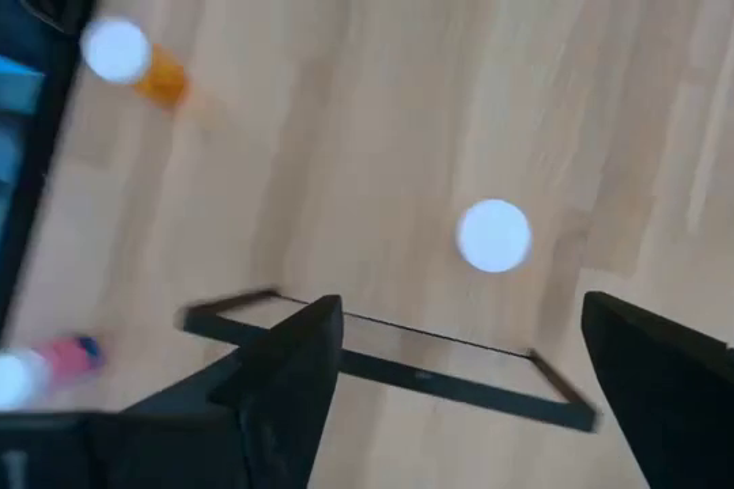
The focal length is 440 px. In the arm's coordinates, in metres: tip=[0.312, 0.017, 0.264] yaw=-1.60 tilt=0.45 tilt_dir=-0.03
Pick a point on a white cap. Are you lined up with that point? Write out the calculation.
White cap: at (494, 231)
Spot straight below the gripper: (437, 294)
Offset right in the picture: about 0.034 m
Offset up in the picture: about 0.041 m
Picture right, in the arm's axes = (cos(yaw), sin(yaw)) = (cos(-1.60), sin(-1.60)) = (-0.029, -1.000)
Picture up, in the arm's axes = (-sin(yaw), cos(yaw)) = (1.000, -0.029)
Move = offset right * picture right + offset up * picture up = 0.034 * (-0.029, -1.000) + 0.041 * (1.000, -0.029) = (0.040, -0.035) m
Target = tip + move = (0.312, 0.017) + (0.040, -0.035) = (0.352, -0.018) m
Length of the move = sqrt(0.040^2 + (-0.035)^2) = 0.053 m
Lined up (within 0.02 m)? 0.053 >= 0.02, so no
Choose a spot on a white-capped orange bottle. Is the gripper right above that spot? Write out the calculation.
White-capped orange bottle: at (125, 59)
Spot straight below the gripper: (437, 294)
Offset right in the picture: about -0.232 m
Offset up in the picture: about 0.171 m
Picture right, in the arm's axes = (cos(yaw), sin(yaw)) = (cos(-1.60), sin(-1.60)) = (-0.029, -1.000)
Picture up, in the arm's axes = (-sin(yaw), cos(yaw)) = (1.000, -0.029)
Move = offset right * picture right + offset up * picture up = -0.232 * (-0.029, -1.000) + 0.171 * (1.000, -0.029) = (0.178, 0.227) m
Target = tip + move = (0.312, 0.017) + (0.178, 0.227) = (0.490, 0.244) m
Length of the move = sqrt(0.178^2 + 0.227^2) = 0.288 m
Lined up (within 0.02 m)? 0.288 >= 0.02, so no
